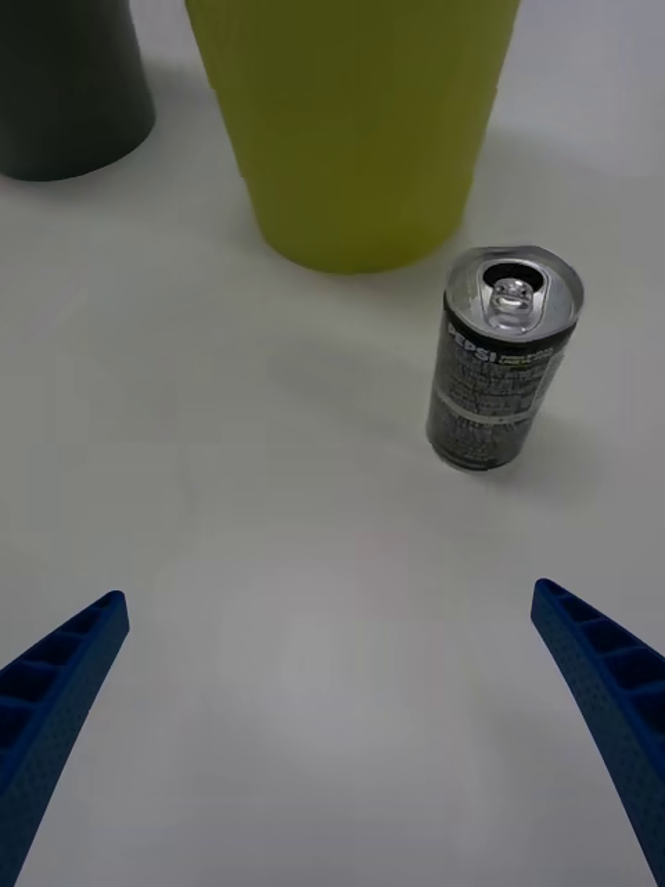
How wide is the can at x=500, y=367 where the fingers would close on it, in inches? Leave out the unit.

1.9

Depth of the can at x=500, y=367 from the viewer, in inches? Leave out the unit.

8.3

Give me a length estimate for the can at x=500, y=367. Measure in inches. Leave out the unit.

4.2

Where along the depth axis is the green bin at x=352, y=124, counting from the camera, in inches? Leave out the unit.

10.8

